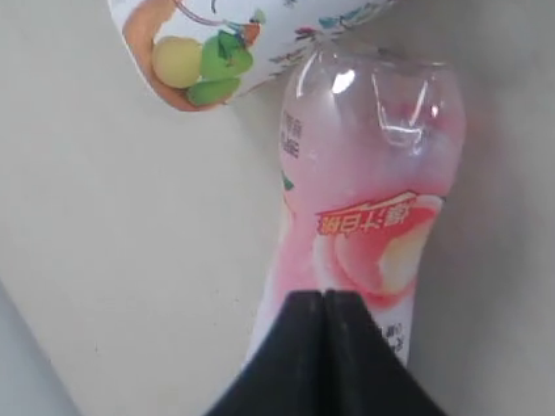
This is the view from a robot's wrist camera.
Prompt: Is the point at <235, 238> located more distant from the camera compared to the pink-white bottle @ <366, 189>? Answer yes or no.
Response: yes

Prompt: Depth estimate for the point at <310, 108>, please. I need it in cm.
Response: about 21.1 centimeters

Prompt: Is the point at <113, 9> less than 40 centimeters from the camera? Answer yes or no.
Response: yes

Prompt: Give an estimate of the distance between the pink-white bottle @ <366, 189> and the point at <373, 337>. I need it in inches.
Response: about 4.5 inches

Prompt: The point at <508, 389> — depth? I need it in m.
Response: about 0.270 meters

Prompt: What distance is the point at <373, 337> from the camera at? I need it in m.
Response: about 0.098 meters

